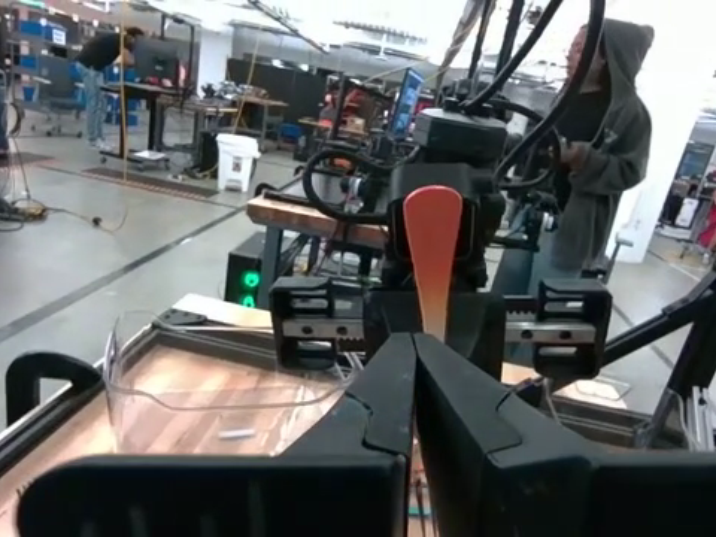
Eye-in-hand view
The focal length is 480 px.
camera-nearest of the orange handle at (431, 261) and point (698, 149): The orange handle at (431, 261).
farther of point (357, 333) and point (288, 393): Point (288, 393).
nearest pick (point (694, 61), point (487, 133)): Point (487, 133).
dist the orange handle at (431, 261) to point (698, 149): 619.1 cm.
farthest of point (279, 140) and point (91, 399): Point (279, 140).
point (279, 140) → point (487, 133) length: 537.1 cm.
